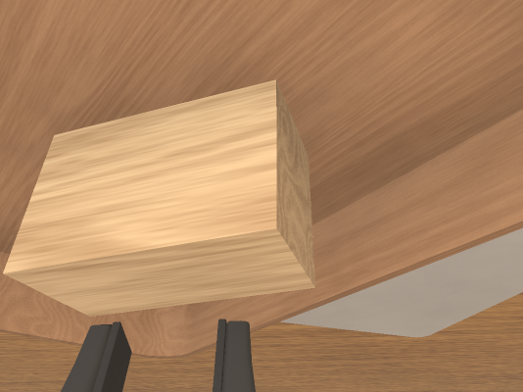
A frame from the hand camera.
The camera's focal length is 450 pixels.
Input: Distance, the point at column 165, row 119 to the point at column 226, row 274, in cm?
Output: 5.0cm
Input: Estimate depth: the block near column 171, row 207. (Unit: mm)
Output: 116mm
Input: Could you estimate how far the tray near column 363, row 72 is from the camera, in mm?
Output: 126mm
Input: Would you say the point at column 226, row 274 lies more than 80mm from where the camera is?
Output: yes
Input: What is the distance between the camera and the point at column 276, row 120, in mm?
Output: 120mm
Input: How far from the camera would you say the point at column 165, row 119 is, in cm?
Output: 13.6cm
